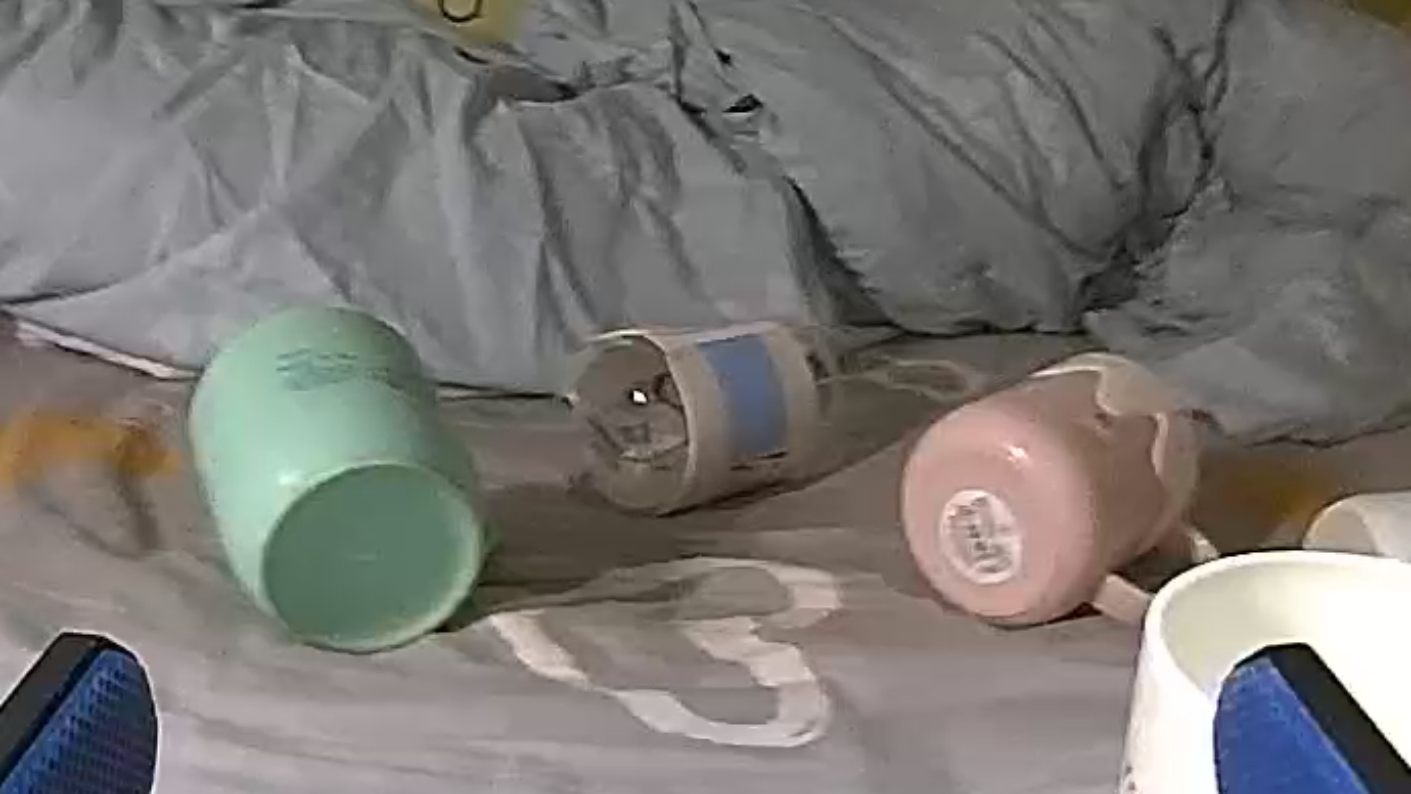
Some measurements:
Q1. Should someone behind the camera, looking the same way, grab the mug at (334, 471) with their left or right hand if they want to reach across their body? Format: JSON
A1. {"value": "right"}

Q2. If you had to point to where the mug isn't, would you point right or left of centre? Format: JSON
A2. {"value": "right"}

